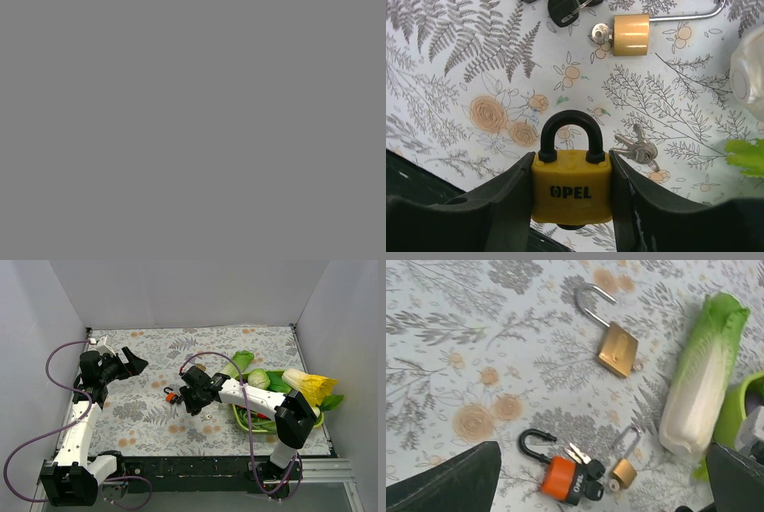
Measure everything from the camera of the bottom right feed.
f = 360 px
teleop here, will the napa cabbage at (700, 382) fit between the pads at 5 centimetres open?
No.

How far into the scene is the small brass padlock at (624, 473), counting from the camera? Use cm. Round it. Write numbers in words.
Forty-four centimetres.

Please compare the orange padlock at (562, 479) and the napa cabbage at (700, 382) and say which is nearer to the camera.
The orange padlock.

